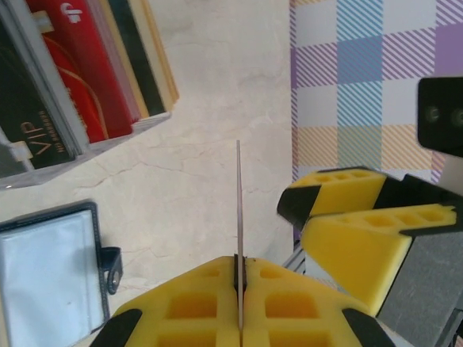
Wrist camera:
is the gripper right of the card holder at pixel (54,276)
Yes
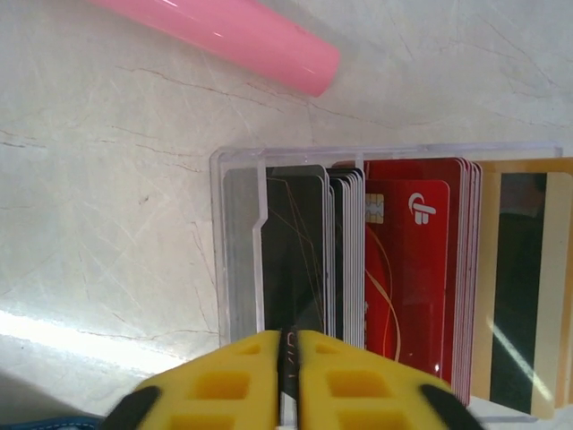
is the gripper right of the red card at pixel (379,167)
No
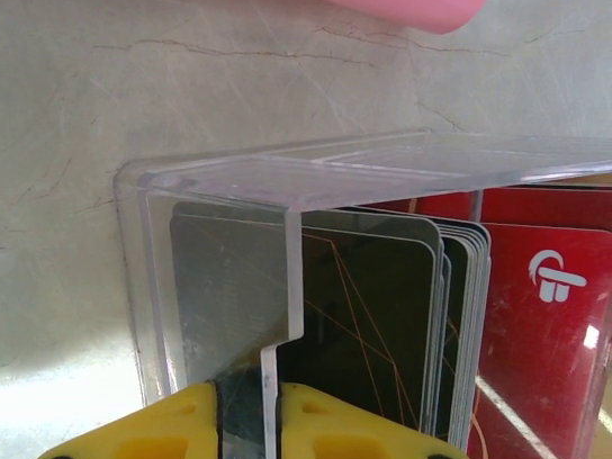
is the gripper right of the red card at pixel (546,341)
No
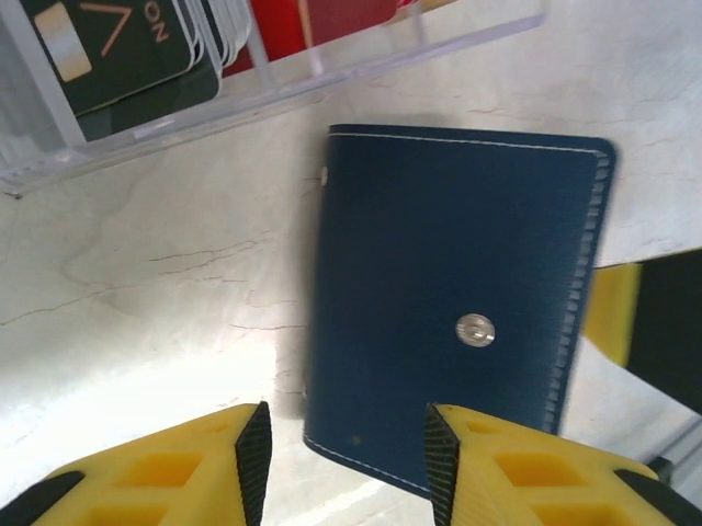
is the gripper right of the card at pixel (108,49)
Yes
